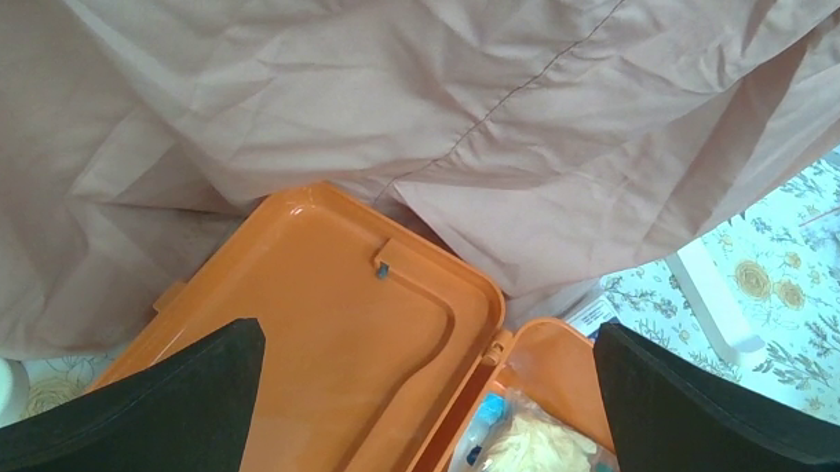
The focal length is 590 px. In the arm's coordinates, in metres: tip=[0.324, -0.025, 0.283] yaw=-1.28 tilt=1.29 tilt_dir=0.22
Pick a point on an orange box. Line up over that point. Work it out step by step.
Orange box: at (378, 311)
Where the gripper would land: (346, 429)
Gap right in the picture ≈ 0.014 m
Gap up in the picture ≈ 0.068 m
Picture right, in the arm's axes = (cos(yaw), sin(yaw)) = (cos(-1.28), sin(-1.28)) = (0.287, -0.958)
Picture up, in the arm's axes = (-sin(yaw), cos(yaw)) = (0.958, 0.287)
Move = gap right · picture right + gap up · picture up = 0.014 · (0.287, -0.958) + 0.068 · (0.958, 0.287) = (0.069, 0.006) m
New position = tip + move = (0.324, -0.025) + (0.069, 0.006) = (0.393, -0.019) m
Distance to move = √(0.069² + 0.006²) = 0.069 m
Lined up before the move (within 0.02 m)? 0.069 ≥ 0.02, so no
